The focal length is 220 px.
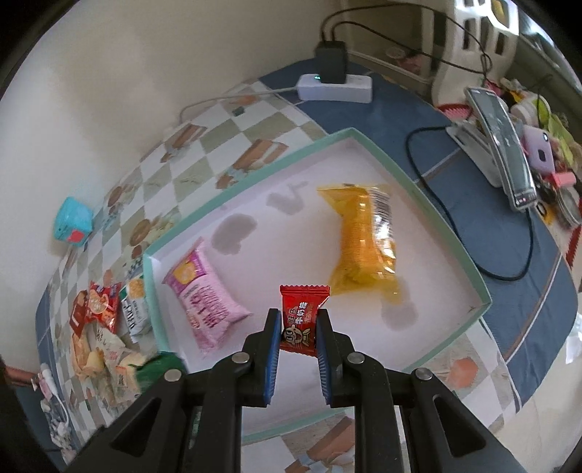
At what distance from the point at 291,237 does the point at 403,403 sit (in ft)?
0.598

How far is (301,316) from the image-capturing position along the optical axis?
0.117 metres

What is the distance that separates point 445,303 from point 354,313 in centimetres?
8.7

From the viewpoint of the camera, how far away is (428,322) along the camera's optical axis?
0.167m

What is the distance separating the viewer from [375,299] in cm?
18.5

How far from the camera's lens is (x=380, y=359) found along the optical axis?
168 millimetres

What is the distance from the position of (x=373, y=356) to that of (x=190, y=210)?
271 millimetres

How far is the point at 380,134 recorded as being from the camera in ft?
0.806

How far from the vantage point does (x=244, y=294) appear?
0.214m

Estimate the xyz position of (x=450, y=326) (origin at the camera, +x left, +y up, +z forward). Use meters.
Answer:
(-0.141, -0.063, 0.161)

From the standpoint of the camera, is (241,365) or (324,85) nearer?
(241,365)

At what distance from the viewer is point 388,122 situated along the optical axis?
0.250 m

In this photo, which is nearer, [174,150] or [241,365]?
[241,365]

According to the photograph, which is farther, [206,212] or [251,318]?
[206,212]

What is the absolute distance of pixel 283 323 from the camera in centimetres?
11.6

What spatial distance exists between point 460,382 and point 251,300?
22.1 cm

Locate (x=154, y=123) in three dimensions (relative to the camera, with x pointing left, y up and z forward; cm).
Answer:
(28.6, 27.0, 33.0)

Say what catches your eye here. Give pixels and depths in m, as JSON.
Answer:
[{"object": "checked tabletop", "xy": [204, 160], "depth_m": 0.299}, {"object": "shallow tray", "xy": [429, 204], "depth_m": 0.174}, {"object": "pink packet", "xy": [207, 298], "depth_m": 0.180}, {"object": "small red candy wrapper", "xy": [301, 313], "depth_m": 0.118}, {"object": "yellow packet", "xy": [363, 247], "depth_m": 0.154}]
